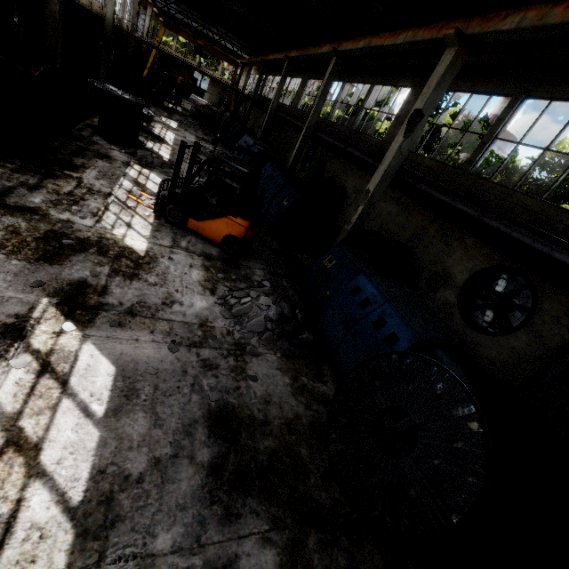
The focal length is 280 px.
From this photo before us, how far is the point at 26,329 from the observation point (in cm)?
399

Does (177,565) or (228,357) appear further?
(228,357)

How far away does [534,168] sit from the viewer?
57.4 ft

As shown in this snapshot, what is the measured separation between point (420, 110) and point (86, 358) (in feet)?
36.2

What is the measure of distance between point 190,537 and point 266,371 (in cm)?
260

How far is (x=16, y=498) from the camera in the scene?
2656mm

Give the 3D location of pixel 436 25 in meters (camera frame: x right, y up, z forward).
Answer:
(4.92, 8.36, 9.17)

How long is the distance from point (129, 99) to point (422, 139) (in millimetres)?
20109

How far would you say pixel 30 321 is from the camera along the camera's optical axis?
411 cm

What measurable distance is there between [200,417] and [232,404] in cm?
54

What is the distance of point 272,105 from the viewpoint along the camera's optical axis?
963 inches

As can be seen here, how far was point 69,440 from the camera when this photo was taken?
3.18 meters

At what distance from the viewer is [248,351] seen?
547cm

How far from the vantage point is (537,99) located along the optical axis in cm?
895

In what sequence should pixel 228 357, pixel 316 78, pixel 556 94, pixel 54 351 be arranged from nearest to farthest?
pixel 54 351 → pixel 228 357 → pixel 556 94 → pixel 316 78

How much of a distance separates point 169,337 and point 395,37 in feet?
44.6

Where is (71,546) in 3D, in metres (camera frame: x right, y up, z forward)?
(-1.92, -2.36, 2.56)

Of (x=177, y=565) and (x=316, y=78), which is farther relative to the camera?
(x=316, y=78)

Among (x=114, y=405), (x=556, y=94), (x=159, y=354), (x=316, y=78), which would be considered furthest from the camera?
(x=316, y=78)

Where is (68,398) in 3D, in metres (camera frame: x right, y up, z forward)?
(-2.67, -1.41, 3.51)

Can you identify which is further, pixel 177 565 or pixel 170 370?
pixel 170 370

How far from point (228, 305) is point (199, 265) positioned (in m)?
1.58

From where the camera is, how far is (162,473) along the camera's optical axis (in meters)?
3.30
